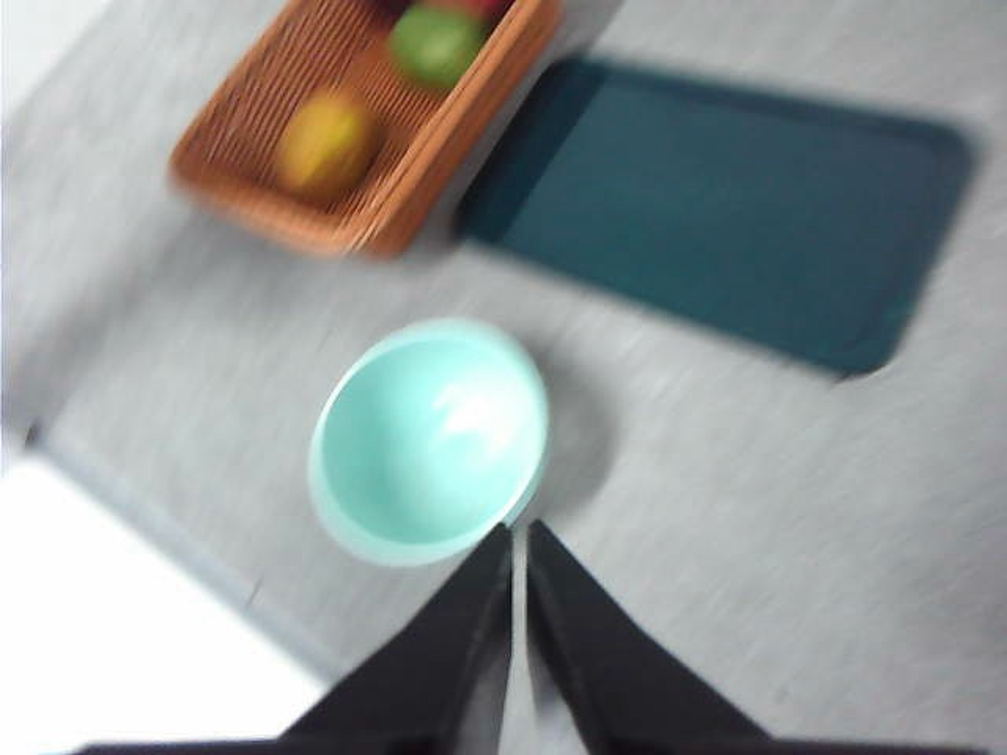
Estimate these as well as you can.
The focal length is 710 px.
[INFO] real length of the dark tray at pixel x=724, y=206: 268 mm.
[INFO] depth of the dark tray at pixel x=724, y=206: 404 mm.
